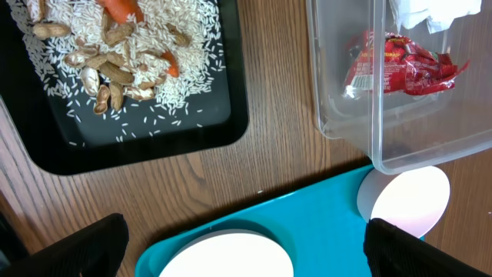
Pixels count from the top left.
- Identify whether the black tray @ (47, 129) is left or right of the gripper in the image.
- Left.
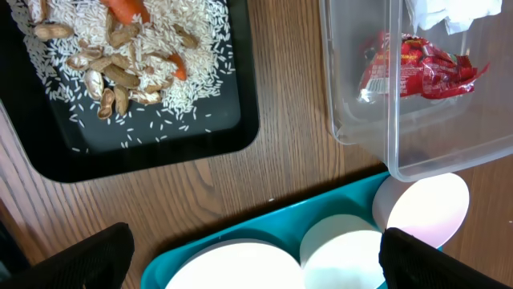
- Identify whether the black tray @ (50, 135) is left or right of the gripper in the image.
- Left.
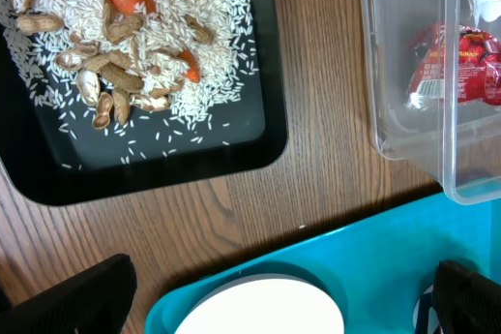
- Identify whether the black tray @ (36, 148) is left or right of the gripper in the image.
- Left.
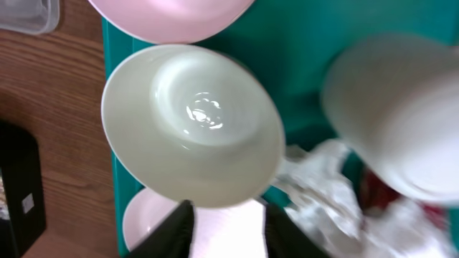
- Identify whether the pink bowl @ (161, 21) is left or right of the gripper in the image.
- Left.
